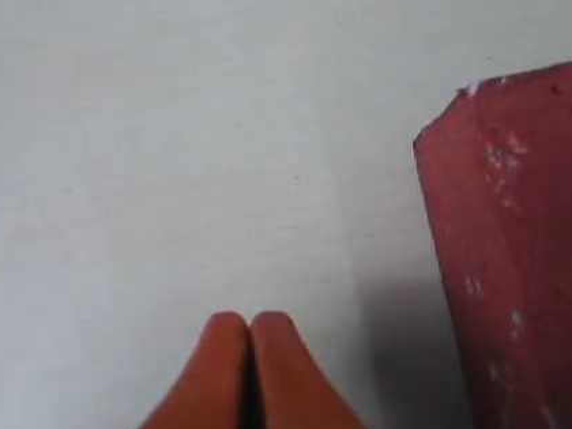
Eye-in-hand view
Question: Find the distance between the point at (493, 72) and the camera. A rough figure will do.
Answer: 7in

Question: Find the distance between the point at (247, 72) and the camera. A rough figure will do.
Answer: 7in

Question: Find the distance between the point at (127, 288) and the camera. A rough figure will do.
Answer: 6in

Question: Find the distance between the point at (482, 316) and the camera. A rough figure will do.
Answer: 6in

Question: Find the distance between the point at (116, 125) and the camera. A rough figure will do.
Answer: 7in

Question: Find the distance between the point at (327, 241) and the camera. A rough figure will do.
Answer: 7in

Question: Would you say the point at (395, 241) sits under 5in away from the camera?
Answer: no

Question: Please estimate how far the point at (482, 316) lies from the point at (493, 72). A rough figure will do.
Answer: 3in

